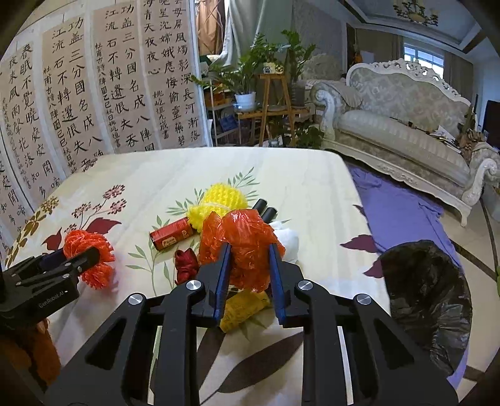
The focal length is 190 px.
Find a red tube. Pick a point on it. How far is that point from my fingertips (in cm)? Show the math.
Where the fingertips would meet: at (252, 254), depth ≈ 12.9 cm
Red tube: at (171, 234), depth ≈ 20.9 cm
Ahead = object depth − fingertip depth = 20.9 − 12.9 = 8.0 cm
Right of the fingertips ≈ -9.3 cm
Down from the fingertips ≈ 0.2 cm
Total distance = √(ahead² + right² + down²) = √(8.0² + (-9.3)² + 0.2²) = 12.3 cm
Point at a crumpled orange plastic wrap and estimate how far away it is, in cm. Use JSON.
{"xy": [242, 242], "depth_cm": 11.3}
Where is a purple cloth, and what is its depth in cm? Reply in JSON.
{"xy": [400, 212], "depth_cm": 103.2}
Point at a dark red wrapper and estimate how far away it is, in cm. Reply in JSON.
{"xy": [185, 265], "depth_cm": 17.2}
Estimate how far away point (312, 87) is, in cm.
146.9
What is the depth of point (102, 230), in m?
0.239
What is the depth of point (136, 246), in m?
0.215
